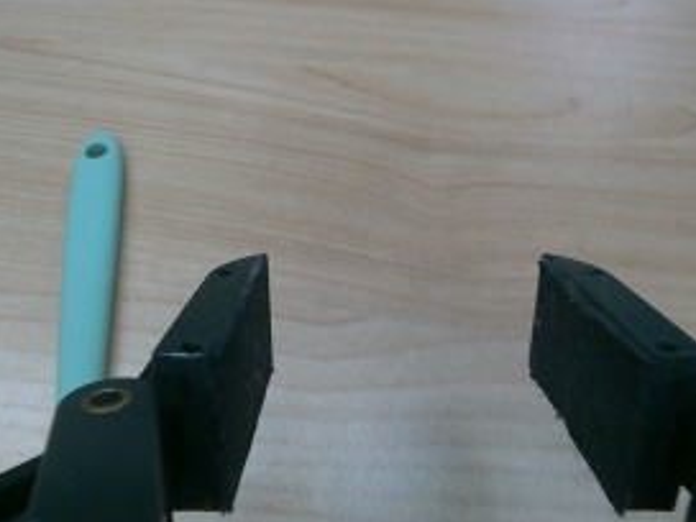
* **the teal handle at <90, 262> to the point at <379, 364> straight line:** 86 millimetres.
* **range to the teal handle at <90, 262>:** 157 millimetres.
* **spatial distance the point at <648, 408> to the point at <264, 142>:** 147 millimetres.
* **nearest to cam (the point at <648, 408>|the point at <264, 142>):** The point at <648, 408>.
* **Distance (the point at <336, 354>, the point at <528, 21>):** 161 millimetres.
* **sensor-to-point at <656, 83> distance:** 207 millimetres.
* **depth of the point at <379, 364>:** 149 millimetres.
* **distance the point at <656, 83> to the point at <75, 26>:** 224 millimetres.
